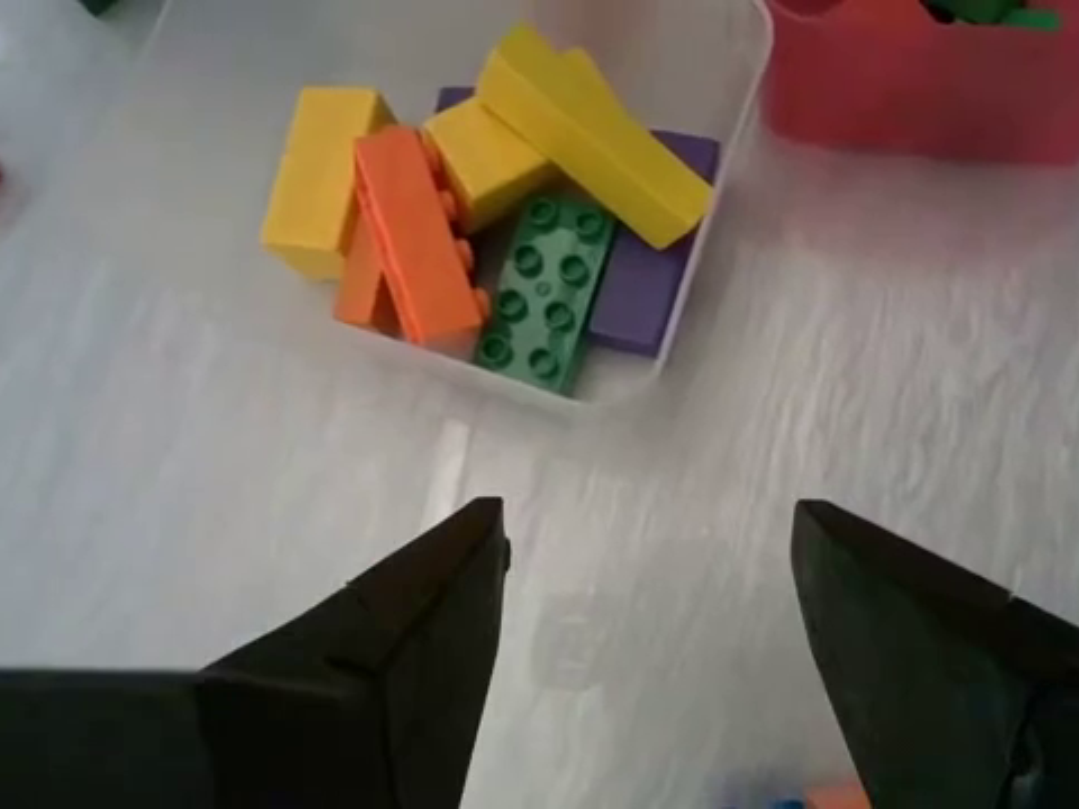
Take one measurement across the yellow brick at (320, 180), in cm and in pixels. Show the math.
Physical size ≈ 6.6 cm
Edges: (292, 268), (352, 87)
Apparent size = √((352 − 292)² + (268 − 87)²) = 191 px
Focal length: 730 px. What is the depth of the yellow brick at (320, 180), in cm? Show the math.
Depth = focal length × physical size / apparent size = 730 × 6.6 / 191 = 25.2 cm
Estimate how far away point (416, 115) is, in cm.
28.4
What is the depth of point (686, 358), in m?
0.246
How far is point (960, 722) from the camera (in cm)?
6.5
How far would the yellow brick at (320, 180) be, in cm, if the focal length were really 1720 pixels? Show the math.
Depth = focal length × physical size / apparent size = 1720 × 6.6 / 191 = 59.4 cm
